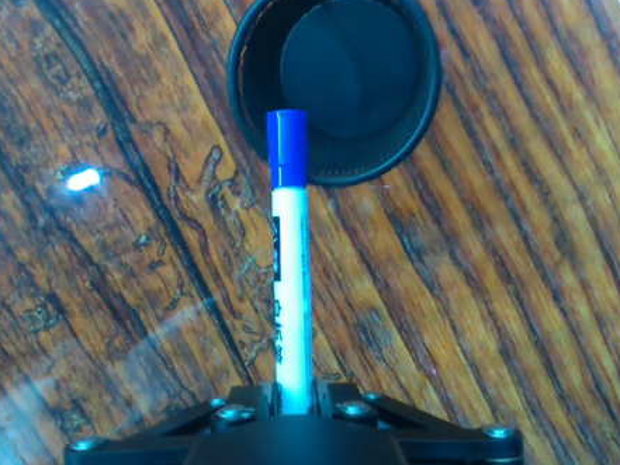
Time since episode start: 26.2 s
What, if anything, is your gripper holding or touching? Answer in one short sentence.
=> The gripper is holding a white marker with a blue cap.
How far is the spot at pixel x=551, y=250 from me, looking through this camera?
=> 36.8cm.
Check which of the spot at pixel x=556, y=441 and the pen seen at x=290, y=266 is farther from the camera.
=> The spot at pixel x=556, y=441.
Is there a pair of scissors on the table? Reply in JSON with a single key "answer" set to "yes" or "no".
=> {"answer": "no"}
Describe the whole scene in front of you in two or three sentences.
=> A white marker with a blue cap is held between the gripper's black jaws, its capped end overlapping the rim of a round black container. They are seen above a glossy brown wooden surface with dark grain lines. A bright light reflection shows on the left side of the wood.
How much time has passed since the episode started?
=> 26.2 s
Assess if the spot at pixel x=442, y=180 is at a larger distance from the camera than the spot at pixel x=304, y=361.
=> Yes.
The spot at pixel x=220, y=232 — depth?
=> 39.2cm.
